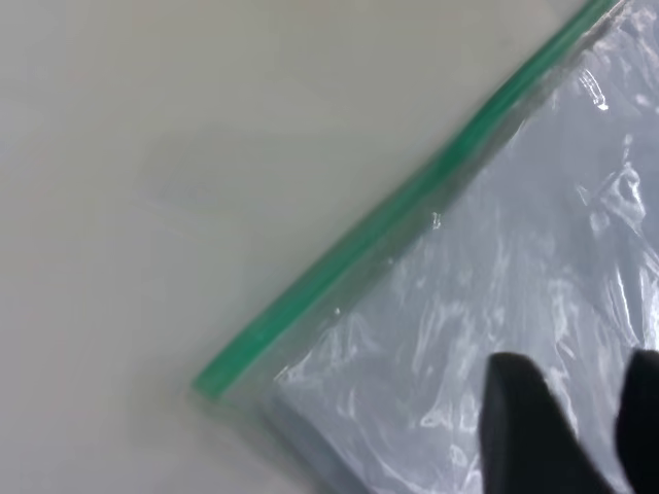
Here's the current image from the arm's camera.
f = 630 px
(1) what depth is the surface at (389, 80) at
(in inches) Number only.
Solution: 10.5
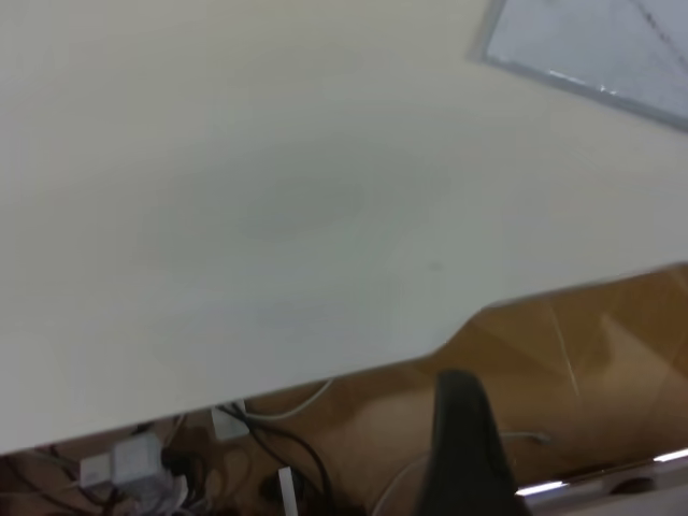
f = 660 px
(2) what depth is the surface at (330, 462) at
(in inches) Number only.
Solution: 47.5
